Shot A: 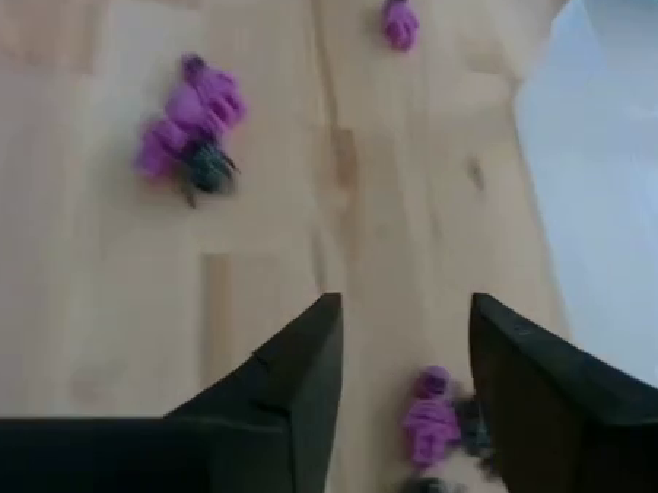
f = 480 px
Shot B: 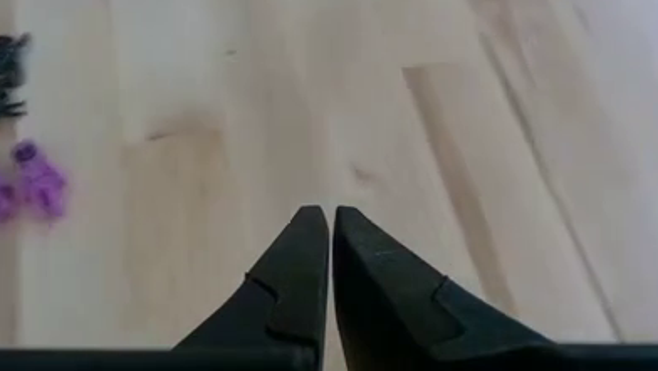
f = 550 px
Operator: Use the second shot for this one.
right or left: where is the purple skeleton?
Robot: left
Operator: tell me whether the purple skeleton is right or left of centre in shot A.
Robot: right
